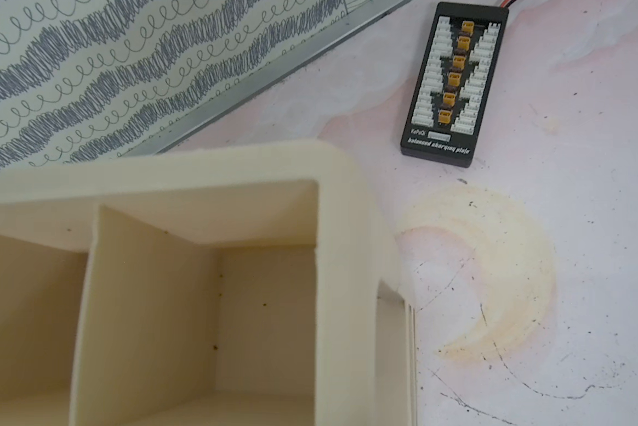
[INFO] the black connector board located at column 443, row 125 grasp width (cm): 6.6
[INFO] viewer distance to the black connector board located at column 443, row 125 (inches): 13.7
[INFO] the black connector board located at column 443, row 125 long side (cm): 14.6
